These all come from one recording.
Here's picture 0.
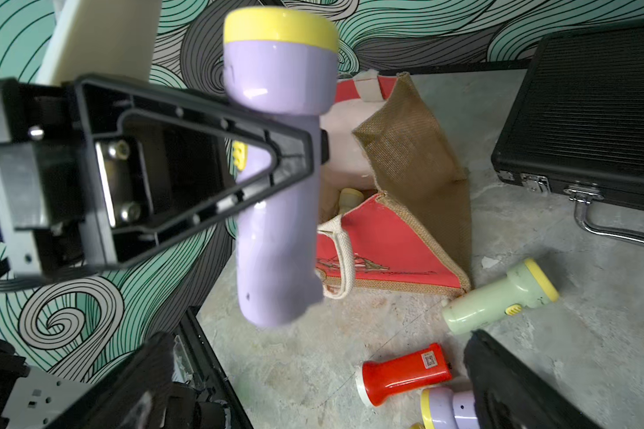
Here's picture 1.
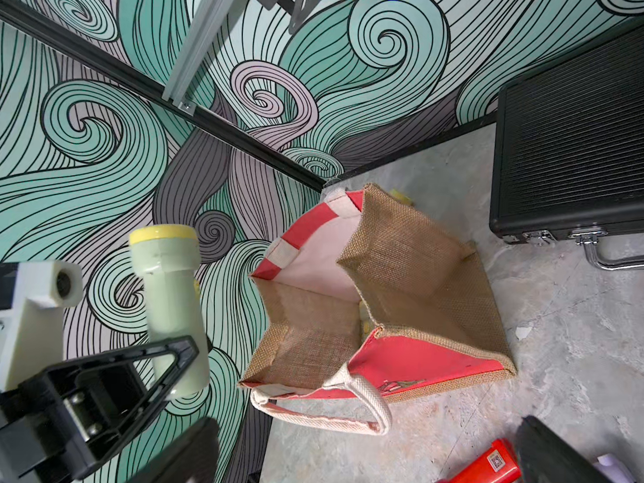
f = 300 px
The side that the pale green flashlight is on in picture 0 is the right.
